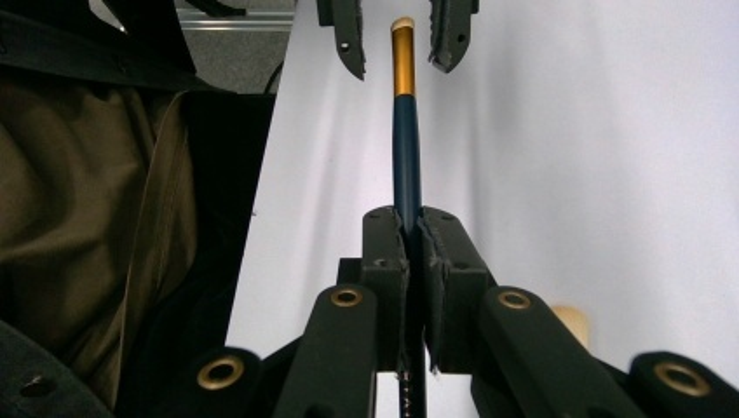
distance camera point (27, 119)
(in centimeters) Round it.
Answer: 28cm
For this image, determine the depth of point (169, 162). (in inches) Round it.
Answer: 14in
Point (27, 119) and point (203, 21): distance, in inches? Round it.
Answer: 38in
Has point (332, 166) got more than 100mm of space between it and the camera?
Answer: Yep
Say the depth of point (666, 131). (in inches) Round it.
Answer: 9in
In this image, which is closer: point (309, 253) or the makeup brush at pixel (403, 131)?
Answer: The makeup brush at pixel (403, 131)
